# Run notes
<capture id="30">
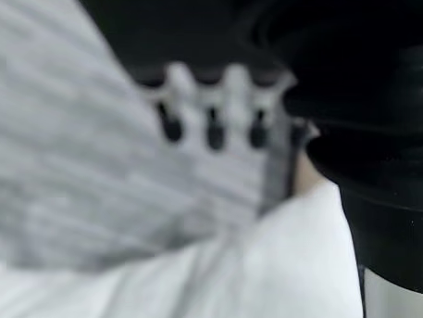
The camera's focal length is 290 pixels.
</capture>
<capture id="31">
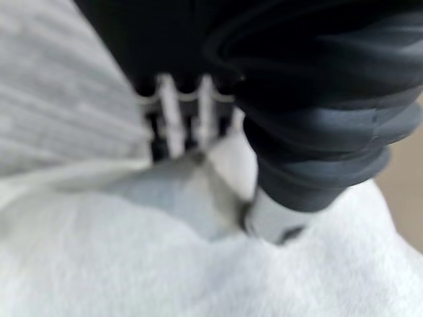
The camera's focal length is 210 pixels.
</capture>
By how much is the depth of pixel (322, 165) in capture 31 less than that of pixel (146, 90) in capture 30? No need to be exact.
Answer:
2 inches
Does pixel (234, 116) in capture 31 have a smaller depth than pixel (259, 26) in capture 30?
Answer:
no
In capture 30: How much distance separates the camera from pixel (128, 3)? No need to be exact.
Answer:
3 inches
